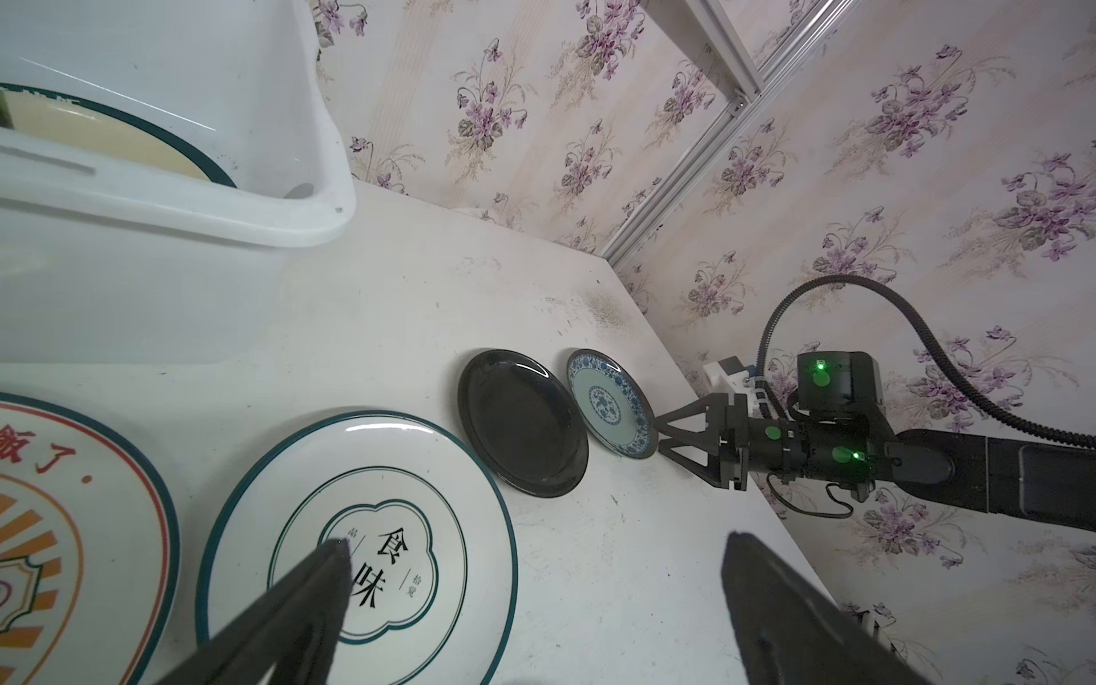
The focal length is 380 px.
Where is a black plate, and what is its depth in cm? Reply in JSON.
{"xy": [519, 410], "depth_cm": 38.9}
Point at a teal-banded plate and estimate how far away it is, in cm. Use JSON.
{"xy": [374, 479], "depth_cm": 26.4}
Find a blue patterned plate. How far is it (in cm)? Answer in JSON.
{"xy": [614, 407], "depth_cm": 50.2}
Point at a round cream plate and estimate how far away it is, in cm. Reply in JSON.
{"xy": [89, 531], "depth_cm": 17.2}
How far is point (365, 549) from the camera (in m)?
0.236
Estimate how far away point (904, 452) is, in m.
0.332
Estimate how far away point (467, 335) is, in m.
0.421
